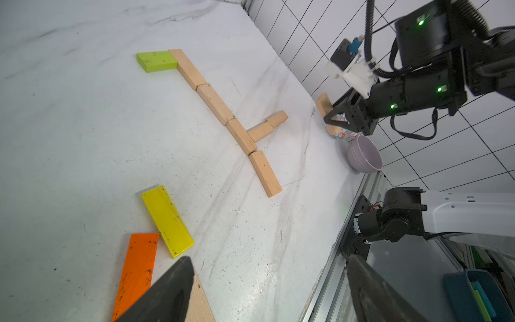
remaining gripper advance to the orange block near x=140, y=257 - 0.076 m
gripper advance to level with the green block near x=156, y=61 - 0.314 m
the wooden block near x=258, y=159 offset from gripper (L/R) - left: 0.015 m
